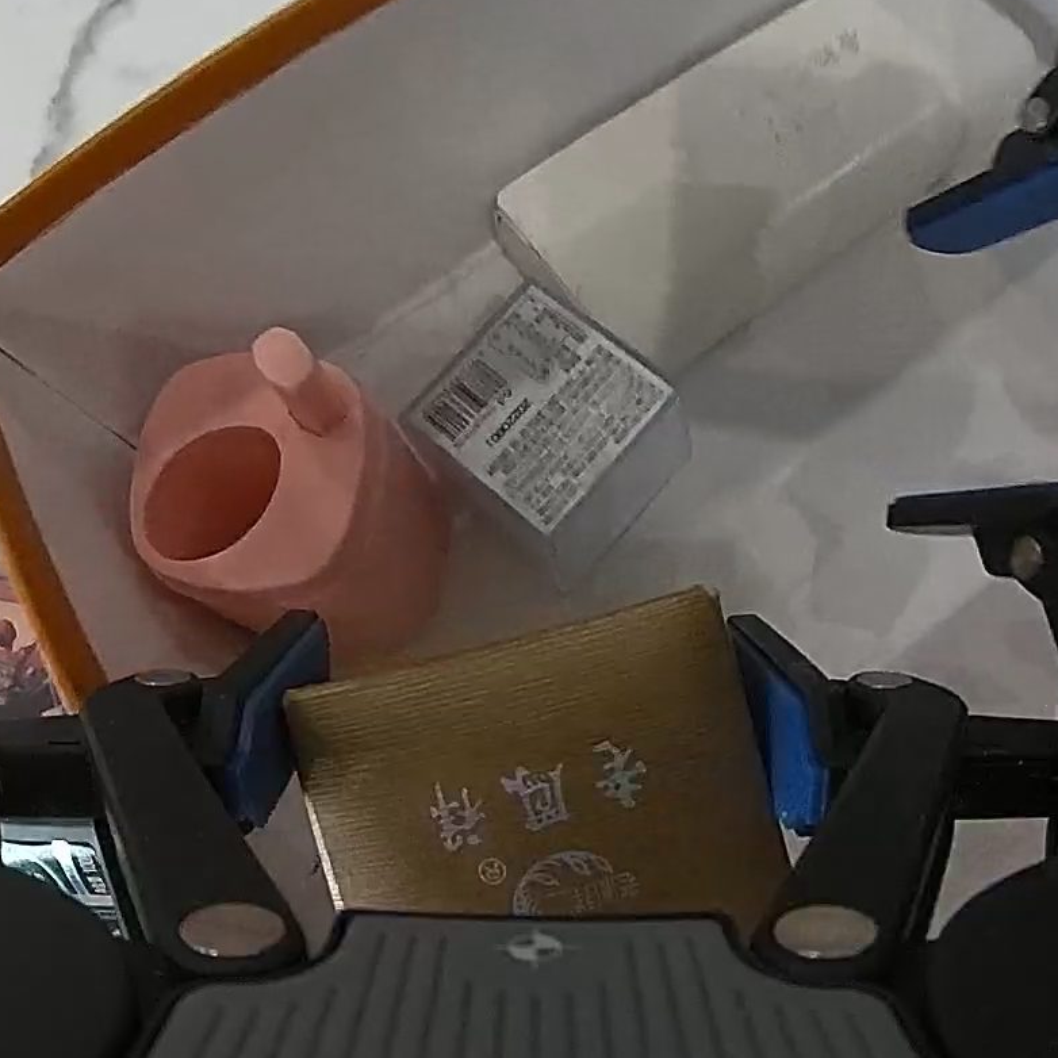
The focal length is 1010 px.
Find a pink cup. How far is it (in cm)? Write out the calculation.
Location: (275, 491)
Edge pixels: (213, 609), (374, 404)
Apparent size = sqrt((374 - 213)^2 + (609 - 404)^2) = 261 px
True size: about 5.2 cm
Distance from the camera = focal length * true size / apparent size = 1010 * 5.2 / 261 = 20.1 cm
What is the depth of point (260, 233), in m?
0.219
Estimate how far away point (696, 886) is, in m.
0.111
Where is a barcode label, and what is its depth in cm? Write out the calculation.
Location: (478, 380)
Edge pixels: (434, 430), (496, 368)
Apparent size = sqrt((496 - 434)^2 + (430 - 368)^2) = 88 px
True size: about 1.9 cm
Distance from the camera = focal length * true size / apparent size = 1010 * 1.9 / 88 = 21.8 cm
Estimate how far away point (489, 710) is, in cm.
11.7
